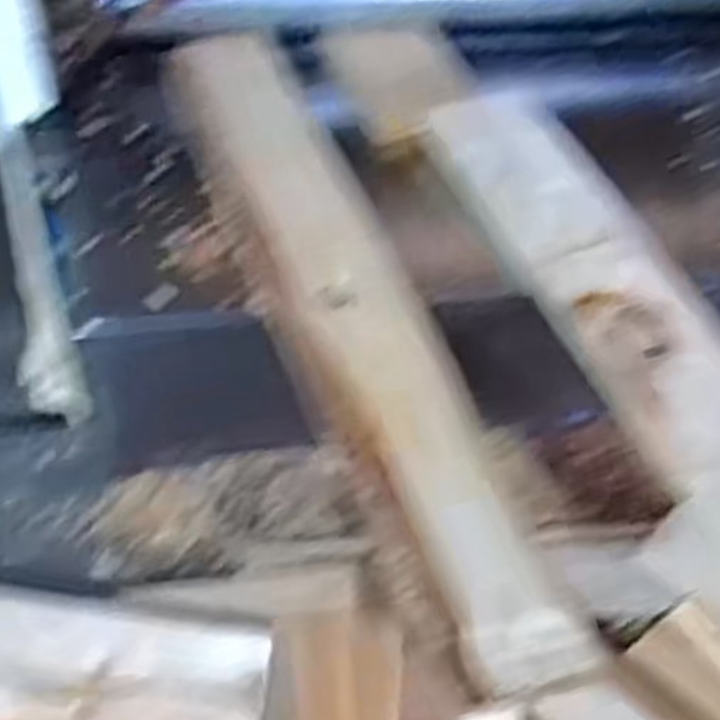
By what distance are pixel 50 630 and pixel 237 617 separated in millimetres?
113

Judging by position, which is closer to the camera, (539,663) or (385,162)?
(539,663)

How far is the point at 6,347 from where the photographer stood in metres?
0.827

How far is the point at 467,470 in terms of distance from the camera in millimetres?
526

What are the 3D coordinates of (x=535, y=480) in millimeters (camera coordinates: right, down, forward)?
(129, 89, 834)

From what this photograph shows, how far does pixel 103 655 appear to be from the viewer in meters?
0.696

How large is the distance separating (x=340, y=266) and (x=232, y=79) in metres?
0.185

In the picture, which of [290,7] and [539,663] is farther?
[290,7]

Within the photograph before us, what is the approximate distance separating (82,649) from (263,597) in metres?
0.116

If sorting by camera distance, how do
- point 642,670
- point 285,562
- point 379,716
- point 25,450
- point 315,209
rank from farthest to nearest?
point 25,450
point 285,562
point 642,670
point 315,209
point 379,716

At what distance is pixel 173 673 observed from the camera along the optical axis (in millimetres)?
693

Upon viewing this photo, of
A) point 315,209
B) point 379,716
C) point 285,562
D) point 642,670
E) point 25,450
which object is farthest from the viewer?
point 25,450

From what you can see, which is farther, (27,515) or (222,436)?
(27,515)

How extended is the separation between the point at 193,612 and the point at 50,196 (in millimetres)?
273

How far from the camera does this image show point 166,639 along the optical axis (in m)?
0.709

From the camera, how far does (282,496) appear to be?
0.835m

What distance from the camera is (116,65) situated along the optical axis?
75.3 cm

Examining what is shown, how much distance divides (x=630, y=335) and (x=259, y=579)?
315 mm

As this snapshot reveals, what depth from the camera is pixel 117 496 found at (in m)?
0.847

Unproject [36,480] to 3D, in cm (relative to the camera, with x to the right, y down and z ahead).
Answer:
(-23.9, 8.9, 85.8)

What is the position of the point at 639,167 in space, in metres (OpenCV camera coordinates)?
(0.174, -0.120, 0.701)

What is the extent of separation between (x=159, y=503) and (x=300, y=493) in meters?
0.103

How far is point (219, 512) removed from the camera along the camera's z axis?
2.718ft
